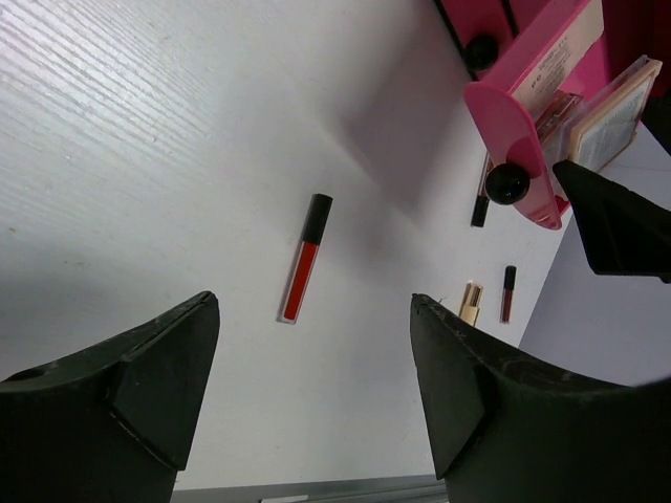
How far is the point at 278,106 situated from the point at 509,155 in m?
0.163

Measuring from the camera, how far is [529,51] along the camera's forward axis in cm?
23.4

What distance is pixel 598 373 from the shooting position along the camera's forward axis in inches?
29.44

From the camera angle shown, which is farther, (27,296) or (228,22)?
(228,22)

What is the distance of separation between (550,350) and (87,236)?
842mm

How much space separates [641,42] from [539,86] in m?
0.108

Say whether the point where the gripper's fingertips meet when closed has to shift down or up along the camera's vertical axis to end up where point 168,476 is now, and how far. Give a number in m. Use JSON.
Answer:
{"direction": "down", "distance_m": 0.040}

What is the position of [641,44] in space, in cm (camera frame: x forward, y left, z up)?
(30.6, -23.5, 15.8)

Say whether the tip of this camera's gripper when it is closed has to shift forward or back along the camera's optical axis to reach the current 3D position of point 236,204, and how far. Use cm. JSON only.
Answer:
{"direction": "forward", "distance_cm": 12.2}

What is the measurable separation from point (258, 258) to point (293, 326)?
75 mm

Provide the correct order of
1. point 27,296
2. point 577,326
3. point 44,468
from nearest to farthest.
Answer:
point 44,468 < point 27,296 < point 577,326

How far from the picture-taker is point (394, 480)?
1.828ft

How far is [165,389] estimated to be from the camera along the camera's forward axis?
0.101m

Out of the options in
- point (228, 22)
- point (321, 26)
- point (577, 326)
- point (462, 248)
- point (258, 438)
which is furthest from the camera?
point (577, 326)

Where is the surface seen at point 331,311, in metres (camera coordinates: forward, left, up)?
(0.370, -0.004, -0.050)

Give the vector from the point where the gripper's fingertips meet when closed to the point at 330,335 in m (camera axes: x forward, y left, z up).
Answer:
(0.228, -0.008, -0.057)

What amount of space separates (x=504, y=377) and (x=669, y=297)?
0.876 meters

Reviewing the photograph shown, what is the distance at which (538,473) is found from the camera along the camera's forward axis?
0.062m

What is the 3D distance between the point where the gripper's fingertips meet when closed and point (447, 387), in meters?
0.061

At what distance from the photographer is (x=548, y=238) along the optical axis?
750 millimetres

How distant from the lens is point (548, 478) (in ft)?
0.198

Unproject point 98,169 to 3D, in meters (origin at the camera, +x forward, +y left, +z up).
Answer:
(0.209, 0.118, 0.044)

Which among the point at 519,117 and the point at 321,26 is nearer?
the point at 519,117

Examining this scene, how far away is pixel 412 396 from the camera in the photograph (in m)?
0.527

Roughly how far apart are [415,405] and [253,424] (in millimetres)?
276

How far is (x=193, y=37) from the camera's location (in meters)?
0.225

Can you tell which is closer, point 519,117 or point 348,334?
point 519,117
